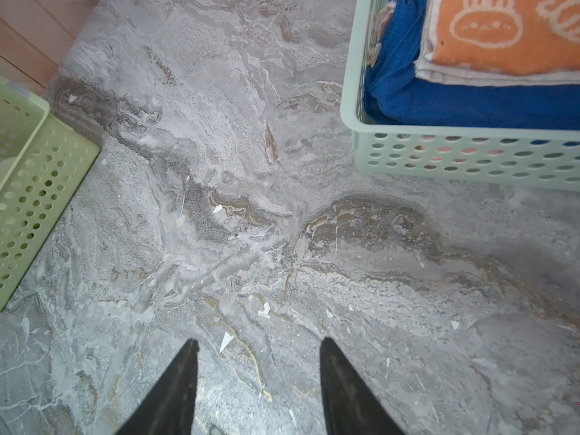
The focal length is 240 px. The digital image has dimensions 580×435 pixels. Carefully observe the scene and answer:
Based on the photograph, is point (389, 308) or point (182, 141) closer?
point (389, 308)

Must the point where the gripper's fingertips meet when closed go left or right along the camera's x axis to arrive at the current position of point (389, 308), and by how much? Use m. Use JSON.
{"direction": "right", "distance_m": 0.096}

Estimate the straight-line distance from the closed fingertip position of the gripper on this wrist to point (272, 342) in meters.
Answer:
0.148

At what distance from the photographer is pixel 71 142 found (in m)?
0.293

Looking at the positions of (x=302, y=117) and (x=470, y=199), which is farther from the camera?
(x=302, y=117)

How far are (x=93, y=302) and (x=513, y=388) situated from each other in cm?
40.7

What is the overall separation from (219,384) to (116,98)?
0.420 meters

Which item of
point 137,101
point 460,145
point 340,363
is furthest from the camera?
point 137,101

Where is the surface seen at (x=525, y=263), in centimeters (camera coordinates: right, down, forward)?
(17.8, 3.3, 21.4)

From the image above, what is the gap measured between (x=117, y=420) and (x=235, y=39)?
1.521ft

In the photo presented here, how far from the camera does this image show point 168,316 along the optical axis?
0.253 m

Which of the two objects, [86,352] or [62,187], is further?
[62,187]

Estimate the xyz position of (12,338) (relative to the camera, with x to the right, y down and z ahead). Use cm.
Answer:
(-37.5, 15.4, 28.4)

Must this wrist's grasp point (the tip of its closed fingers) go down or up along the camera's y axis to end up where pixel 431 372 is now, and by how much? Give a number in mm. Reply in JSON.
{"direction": "down", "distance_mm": 62}

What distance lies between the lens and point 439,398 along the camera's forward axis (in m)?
0.200

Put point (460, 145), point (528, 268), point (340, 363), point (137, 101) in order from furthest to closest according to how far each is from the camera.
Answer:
point (137, 101) > point (528, 268) > point (460, 145) > point (340, 363)

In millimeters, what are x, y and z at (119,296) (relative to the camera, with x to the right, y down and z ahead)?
(-207, 89, 271)

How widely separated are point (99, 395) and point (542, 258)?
1.404ft

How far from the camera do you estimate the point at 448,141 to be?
18.1 centimetres

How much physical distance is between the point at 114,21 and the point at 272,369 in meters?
0.617

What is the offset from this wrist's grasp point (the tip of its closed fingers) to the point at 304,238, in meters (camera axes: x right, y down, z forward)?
(0.026, -0.029, 0.155)

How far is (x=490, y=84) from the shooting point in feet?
0.727

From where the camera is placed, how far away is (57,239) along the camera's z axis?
0.312 m

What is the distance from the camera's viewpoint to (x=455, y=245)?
225 millimetres

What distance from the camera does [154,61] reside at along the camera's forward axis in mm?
367

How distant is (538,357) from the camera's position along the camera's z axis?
19.8 cm

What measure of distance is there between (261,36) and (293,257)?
0.289 metres
